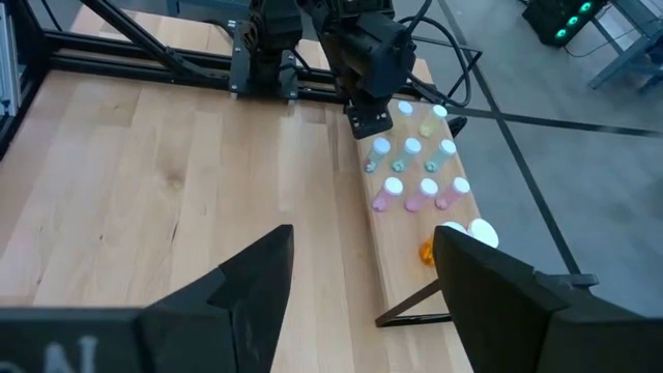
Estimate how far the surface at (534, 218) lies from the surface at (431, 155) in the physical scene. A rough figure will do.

158cm.

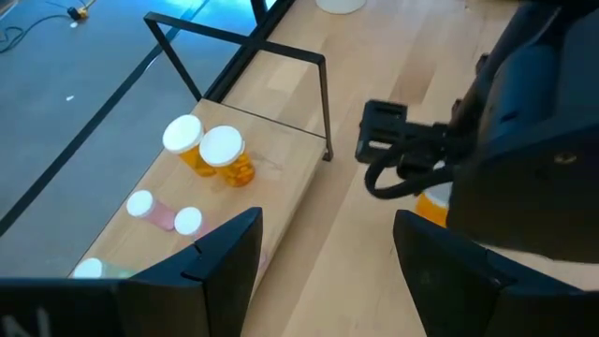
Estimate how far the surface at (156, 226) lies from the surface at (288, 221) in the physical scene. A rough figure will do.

14cm.

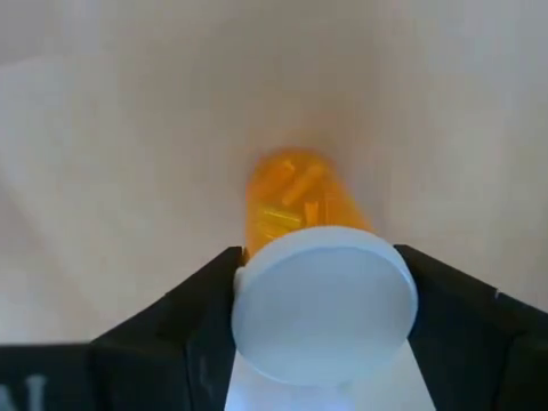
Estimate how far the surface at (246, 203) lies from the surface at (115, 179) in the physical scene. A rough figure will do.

5cm.

